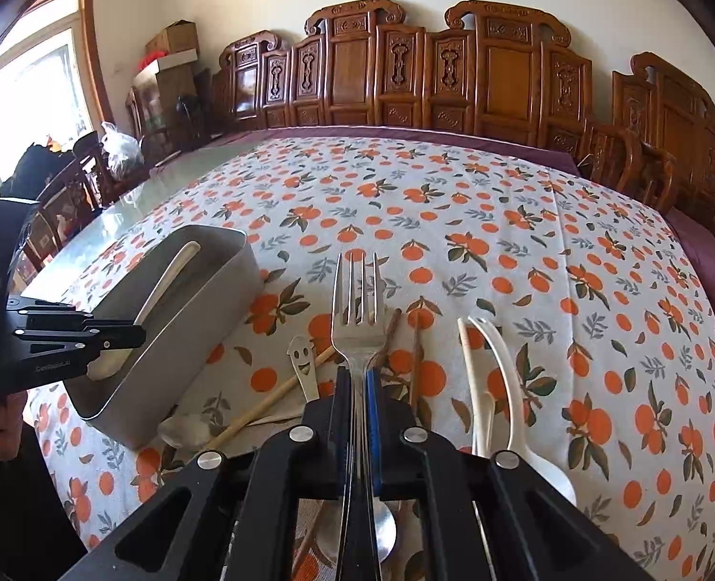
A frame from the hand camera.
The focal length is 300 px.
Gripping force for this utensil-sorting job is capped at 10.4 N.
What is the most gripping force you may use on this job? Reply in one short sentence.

I may use at most 10.4 N of gripping force.

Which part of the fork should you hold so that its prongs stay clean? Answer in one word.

Handle

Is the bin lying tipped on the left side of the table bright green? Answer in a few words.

No, it's grey.

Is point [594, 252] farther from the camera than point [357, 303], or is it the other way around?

point [594, 252]

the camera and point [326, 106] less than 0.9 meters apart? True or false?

false

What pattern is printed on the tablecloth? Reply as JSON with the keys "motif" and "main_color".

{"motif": "fruit and leaves", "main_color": "orange"}

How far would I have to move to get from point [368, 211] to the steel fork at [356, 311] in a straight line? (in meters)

about 0.233 meters

